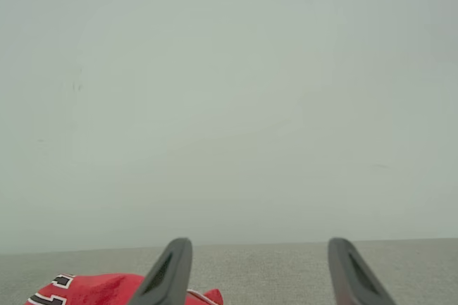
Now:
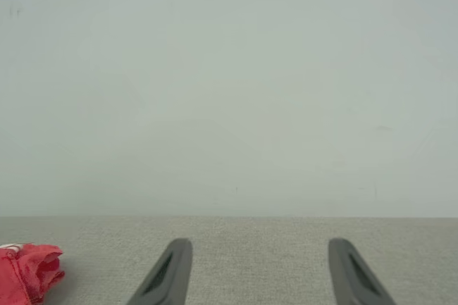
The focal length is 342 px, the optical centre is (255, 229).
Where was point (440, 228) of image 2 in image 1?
[427, 246]
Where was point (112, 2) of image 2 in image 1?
[154, 77]
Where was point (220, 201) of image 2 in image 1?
[243, 232]
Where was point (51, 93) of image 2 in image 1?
[103, 149]
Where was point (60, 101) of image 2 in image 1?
[111, 155]
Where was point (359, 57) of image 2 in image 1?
[354, 110]
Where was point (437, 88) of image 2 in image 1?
[421, 131]
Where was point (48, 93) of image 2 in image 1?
[100, 149]
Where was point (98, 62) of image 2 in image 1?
[142, 123]
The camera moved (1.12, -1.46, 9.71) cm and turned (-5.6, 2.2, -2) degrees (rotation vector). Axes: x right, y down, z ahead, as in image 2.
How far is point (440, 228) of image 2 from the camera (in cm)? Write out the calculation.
Match in image 1: (427, 246)
Lens distortion: small
Without the rotation = (427, 246) rotated by (5.6, -2.2, 2) degrees = (411, 218)
Parallax in x = 411 - 440 = -29 px
Pixels from centre = 411 - 255 = 156 px
Depth = (focal length * move right - pixels from centre * move ahead) / parallax = (342 * 1.12 - 156 * 9.71) / (-29) = (383.04 - 1514.76) / (-29) = -1131.72 / (-29) = 39.0 cm
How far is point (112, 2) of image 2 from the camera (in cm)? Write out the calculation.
Match in image 1: (154, 77)
Lens distortion: too large to triangulate
Depth by eye: about 47.6 cm
